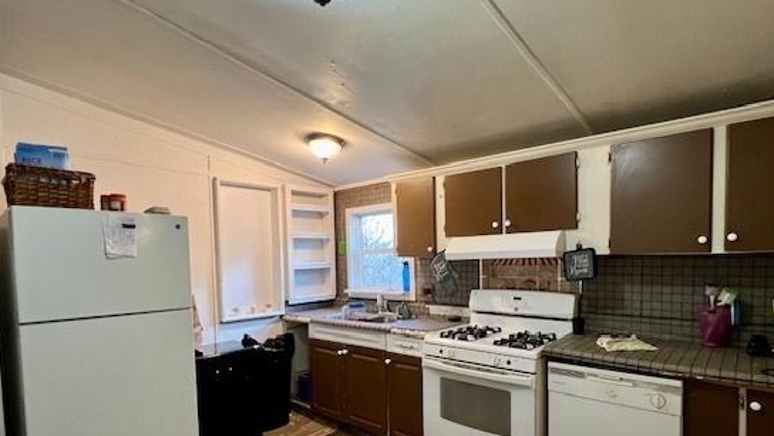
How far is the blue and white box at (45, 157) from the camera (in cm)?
207.4
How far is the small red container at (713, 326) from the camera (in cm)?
217.0
